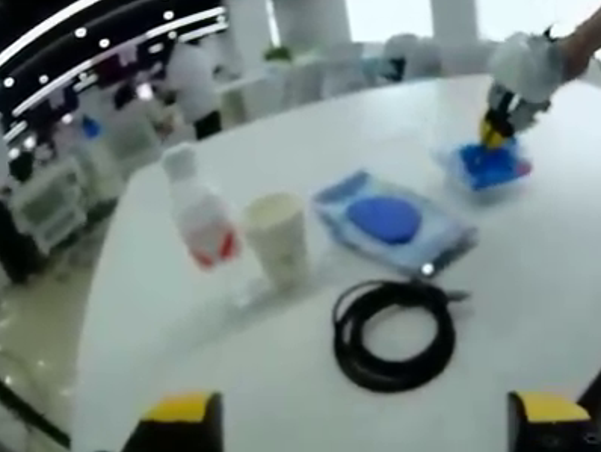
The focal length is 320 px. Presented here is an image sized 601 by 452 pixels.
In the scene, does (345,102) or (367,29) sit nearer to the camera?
(345,102)

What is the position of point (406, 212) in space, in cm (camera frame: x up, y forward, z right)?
(1.9, 39.2, 13.4)

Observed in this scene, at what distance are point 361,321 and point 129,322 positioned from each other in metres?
0.300

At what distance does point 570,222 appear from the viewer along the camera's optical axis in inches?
12.27

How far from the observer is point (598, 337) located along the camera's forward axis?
177 millimetres

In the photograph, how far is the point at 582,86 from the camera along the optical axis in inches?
44.00

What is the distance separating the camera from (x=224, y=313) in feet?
1.106

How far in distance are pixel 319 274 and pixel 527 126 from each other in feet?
1.053

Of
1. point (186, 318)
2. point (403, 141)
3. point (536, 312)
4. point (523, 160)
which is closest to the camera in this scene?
point (536, 312)

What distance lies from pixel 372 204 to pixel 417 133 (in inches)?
13.86

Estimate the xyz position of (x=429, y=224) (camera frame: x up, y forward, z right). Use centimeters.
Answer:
(0.4, 36.6, 15.5)

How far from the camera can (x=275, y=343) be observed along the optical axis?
0.936 ft

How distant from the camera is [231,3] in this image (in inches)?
180.16

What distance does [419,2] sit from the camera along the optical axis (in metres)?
2.803

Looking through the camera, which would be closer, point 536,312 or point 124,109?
point 536,312

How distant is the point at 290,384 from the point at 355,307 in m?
0.092

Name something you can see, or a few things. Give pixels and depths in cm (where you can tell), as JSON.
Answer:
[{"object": "white round table", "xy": [573, 286], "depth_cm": 23.4}, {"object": "coiled black cable", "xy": [393, 336]}, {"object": "water bottle", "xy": [200, 213]}, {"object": "paper cup", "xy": [280, 239], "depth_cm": 31.2}]

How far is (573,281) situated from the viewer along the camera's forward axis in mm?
238
